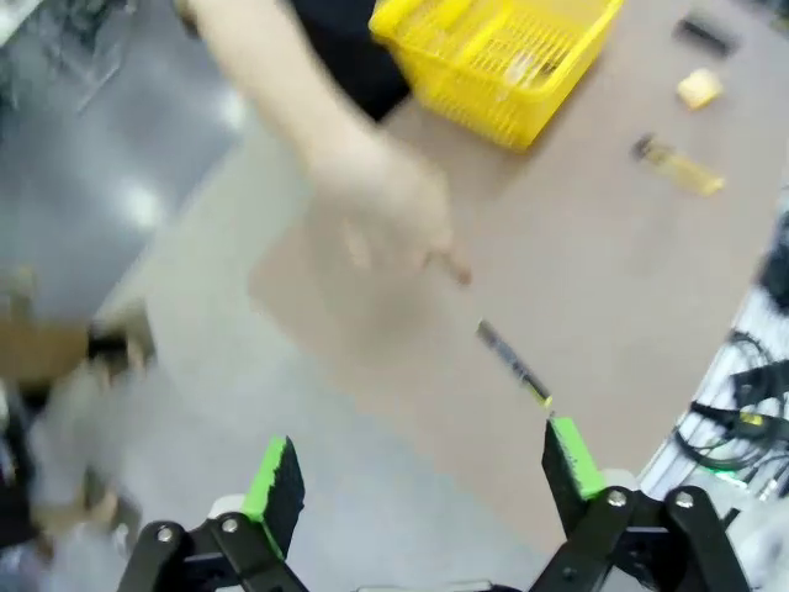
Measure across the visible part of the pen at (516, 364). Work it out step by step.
Physical size ≈ 13.2 cm
Edges: (479, 324), (550, 401)
Size in pixels = sqrt((550 - 479)^2 + (401 - 324)^2) = 105 px
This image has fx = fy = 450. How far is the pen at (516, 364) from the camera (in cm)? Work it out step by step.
Depth = focal length * physical size / size in pixels = 450 * 13.2 / 105 = 56.6 cm
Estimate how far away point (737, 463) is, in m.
0.529
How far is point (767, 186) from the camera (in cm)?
51.5
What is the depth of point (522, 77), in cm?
62.5
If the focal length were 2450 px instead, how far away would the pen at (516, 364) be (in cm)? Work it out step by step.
Depth = focal length * physical size / size in pixels = 2450 * 13.2 / 105 = 308.0 cm
